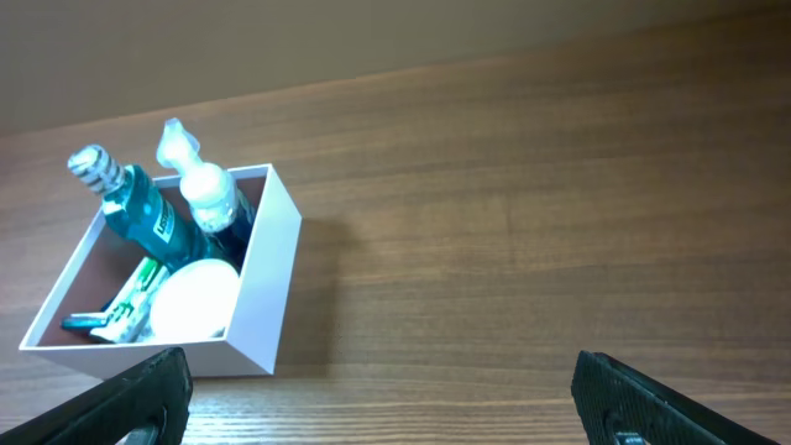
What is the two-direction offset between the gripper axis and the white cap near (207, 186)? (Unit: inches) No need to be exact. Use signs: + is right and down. -7, 2
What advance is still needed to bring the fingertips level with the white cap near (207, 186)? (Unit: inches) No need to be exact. 11
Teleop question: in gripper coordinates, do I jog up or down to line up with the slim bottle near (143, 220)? down
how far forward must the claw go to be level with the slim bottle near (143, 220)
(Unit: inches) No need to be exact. 11
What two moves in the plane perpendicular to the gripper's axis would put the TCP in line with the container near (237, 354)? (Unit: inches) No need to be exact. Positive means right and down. -5, 7
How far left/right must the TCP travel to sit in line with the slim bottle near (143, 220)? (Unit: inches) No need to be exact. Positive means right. -9
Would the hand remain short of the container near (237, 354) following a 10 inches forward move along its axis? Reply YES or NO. NO
